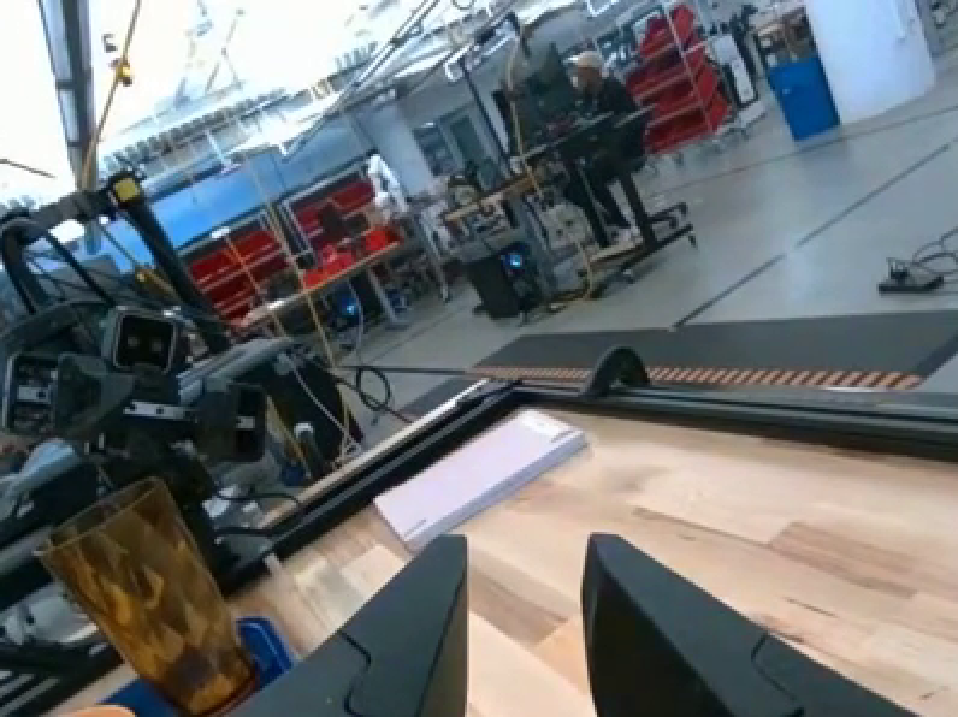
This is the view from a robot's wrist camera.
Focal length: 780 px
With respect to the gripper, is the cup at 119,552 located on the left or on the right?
Left

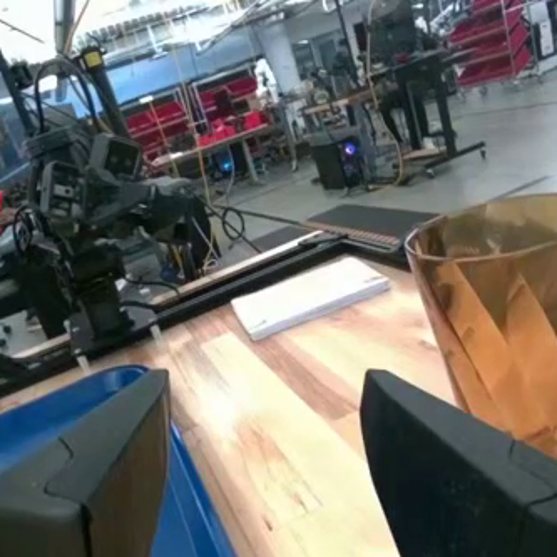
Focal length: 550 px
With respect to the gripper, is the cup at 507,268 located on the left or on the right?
Right

